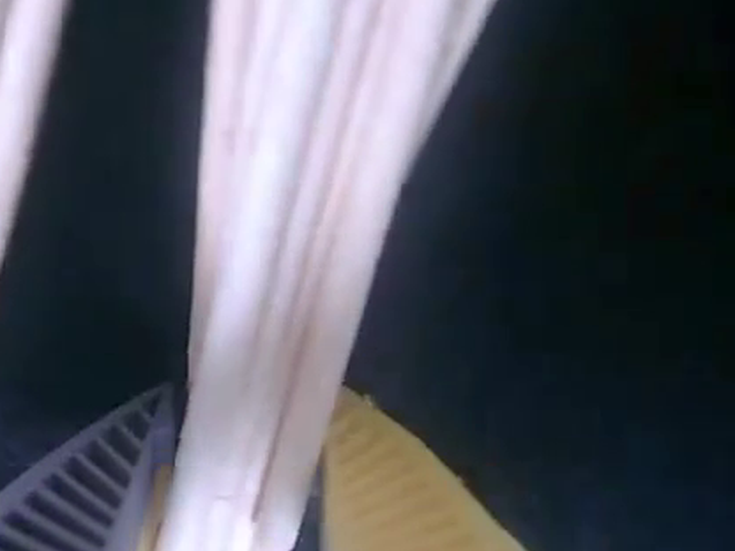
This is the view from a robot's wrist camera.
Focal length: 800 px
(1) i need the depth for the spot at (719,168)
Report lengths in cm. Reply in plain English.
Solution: By my estimate, the spot at (719,168) is 11.8 cm from the camera.
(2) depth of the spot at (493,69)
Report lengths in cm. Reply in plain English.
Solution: The spot at (493,69) lies at roughly 10.5 cm from the camera.
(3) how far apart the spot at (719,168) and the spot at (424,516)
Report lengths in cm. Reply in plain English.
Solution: From the spot at (719,168) to the spot at (424,516) it is 6.4 cm.
